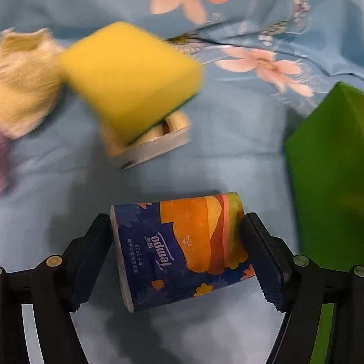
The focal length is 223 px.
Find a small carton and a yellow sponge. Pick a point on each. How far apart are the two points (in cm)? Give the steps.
Small carton: pixel (157, 143), depth ≈ 13.8 cm
Yellow sponge: pixel (128, 81), depth ≈ 11.6 cm
Offset across the image ≈ 3.6 cm
Depth offset = 13.8 - 11.6 = 2.2 cm
Straight-line distance = sqrt(offset across the image^2 + depth offset^2) = sqrt(3.6^2 + 2.2^2) = 4.2 cm
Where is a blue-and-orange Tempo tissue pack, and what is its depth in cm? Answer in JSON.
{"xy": [182, 251], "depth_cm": 9.8}
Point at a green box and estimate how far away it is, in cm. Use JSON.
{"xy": [338, 175], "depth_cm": 9.7}
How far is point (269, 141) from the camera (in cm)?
16.1
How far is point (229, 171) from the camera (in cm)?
15.2
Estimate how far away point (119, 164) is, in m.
0.14
